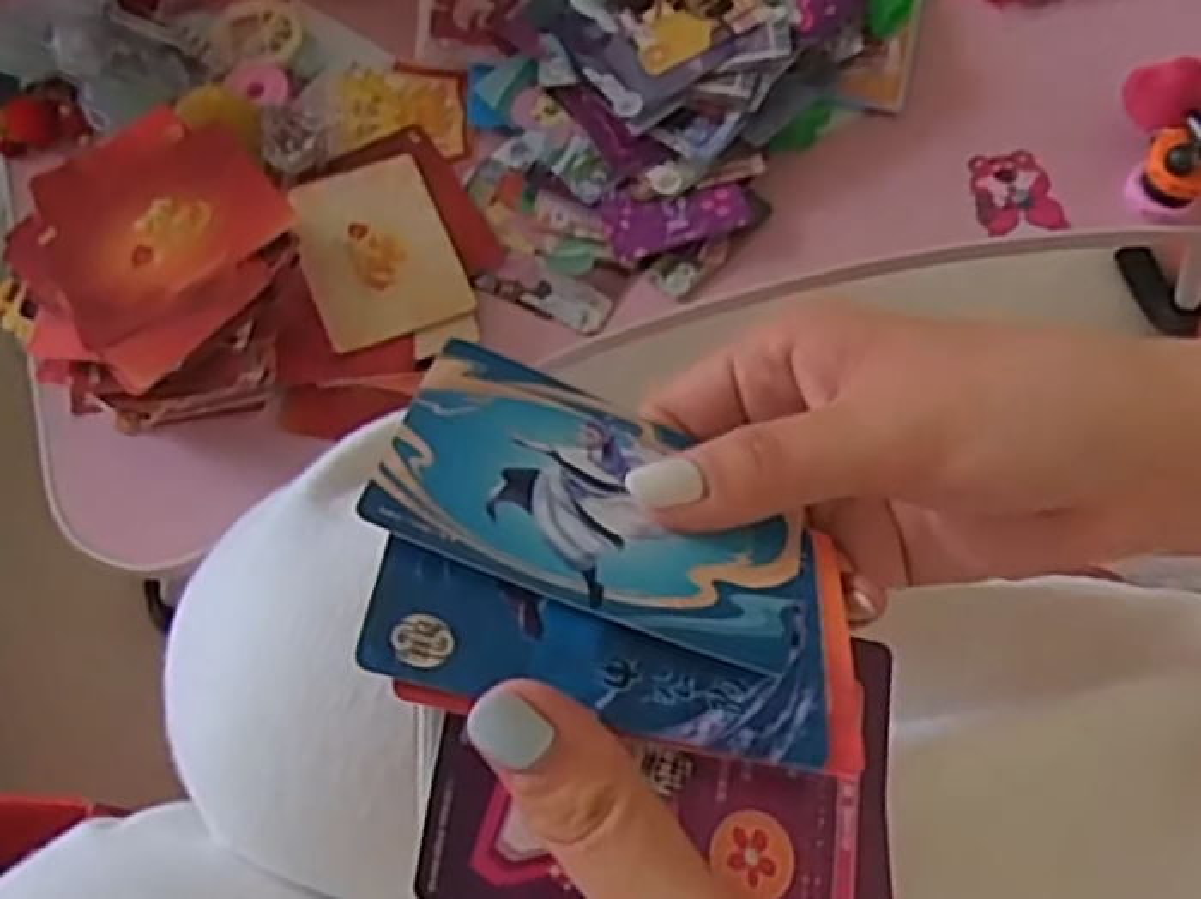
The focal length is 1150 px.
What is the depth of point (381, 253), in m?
0.49
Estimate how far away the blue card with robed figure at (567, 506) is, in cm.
23.1
